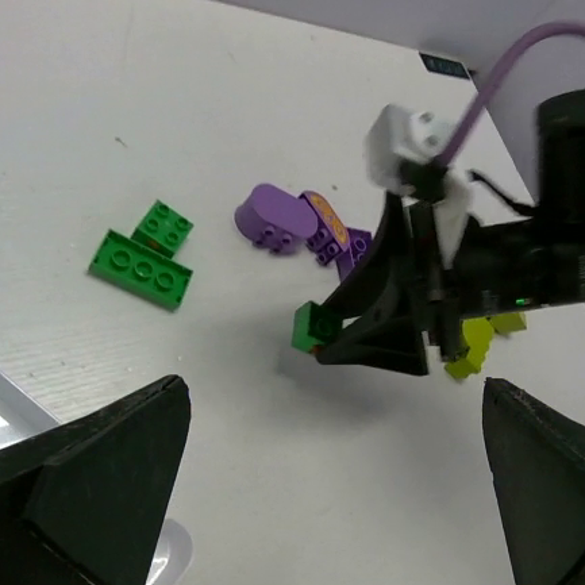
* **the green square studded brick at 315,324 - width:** 3cm
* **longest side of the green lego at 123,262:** 6cm
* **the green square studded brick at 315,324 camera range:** 38cm
